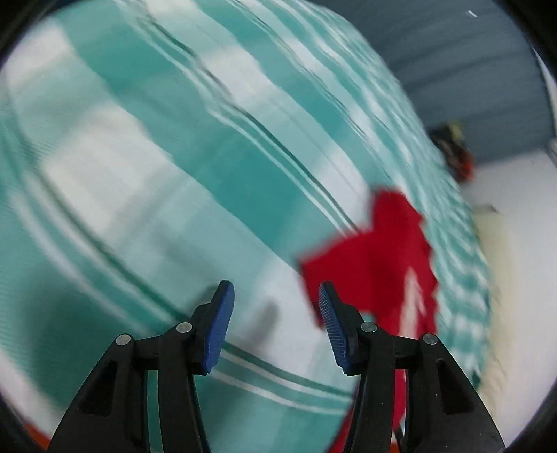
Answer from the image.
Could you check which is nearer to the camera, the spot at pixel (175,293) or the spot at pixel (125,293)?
the spot at pixel (125,293)
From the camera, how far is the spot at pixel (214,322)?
The spot at pixel (214,322) sits about 8.2 cm away.
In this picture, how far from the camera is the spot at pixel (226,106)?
I'd say 17.2 cm.
